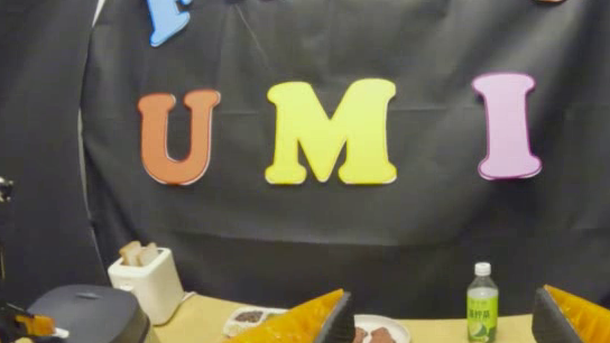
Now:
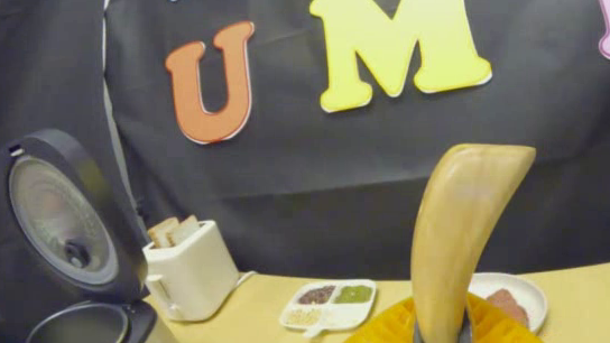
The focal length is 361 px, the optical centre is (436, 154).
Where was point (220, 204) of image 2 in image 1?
[170, 234]
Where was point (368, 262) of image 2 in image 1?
[288, 299]
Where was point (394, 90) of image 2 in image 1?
[322, 176]
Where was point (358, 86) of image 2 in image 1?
[295, 168]
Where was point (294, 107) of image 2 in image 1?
[243, 172]
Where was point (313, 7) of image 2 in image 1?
[270, 93]
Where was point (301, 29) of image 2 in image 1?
[257, 110]
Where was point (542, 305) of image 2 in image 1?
[406, 341]
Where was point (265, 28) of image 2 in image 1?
[229, 100]
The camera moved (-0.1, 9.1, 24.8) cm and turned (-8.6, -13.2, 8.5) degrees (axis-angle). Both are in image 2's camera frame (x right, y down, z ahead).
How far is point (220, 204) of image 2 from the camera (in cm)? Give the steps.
Same point in image 1: (170, 234)
Lens distortion: too large to triangulate
Depth ≈ 76.2 cm
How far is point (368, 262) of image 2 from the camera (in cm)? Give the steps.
Same point in image 1: (288, 299)
Lens distortion: too large to triangulate
Depth ≈ 73.4 cm
